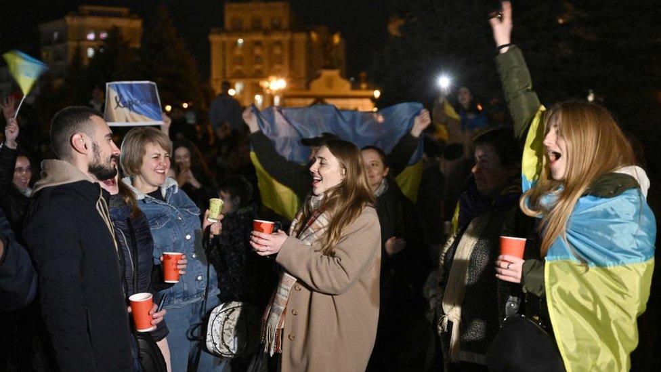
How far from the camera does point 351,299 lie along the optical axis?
13.9 ft

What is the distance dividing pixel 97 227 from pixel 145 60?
6577 centimetres

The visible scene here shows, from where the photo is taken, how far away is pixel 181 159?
7.62m

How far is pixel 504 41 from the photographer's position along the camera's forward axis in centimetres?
441

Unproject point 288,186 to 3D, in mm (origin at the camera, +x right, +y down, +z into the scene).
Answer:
(-448, 7, 7273)

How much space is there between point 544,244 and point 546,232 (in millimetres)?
63

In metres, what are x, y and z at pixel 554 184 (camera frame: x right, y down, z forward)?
(1.14, -0.01, 3.51)

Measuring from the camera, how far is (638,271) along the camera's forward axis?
3.13 metres

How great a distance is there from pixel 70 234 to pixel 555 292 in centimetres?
235

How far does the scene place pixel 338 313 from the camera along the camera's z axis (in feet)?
13.7

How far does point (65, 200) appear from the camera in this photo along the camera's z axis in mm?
3449

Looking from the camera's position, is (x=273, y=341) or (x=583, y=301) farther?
(x=273, y=341)

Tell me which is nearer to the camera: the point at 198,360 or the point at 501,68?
the point at 501,68

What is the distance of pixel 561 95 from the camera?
14.0m

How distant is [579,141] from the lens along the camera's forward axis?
11.0ft

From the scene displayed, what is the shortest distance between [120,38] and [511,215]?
66.2 metres

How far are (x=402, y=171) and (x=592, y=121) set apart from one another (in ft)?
14.1

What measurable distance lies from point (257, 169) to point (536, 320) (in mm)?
4627

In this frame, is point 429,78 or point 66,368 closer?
point 66,368

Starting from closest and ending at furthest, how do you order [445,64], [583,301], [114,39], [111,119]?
[583,301] → [111,119] → [445,64] → [114,39]

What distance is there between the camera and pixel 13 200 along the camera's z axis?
5289 mm

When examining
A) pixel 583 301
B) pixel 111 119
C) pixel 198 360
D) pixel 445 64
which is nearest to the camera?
pixel 583 301

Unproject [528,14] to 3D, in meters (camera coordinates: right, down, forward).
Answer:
(4.46, -3.86, 15.48)
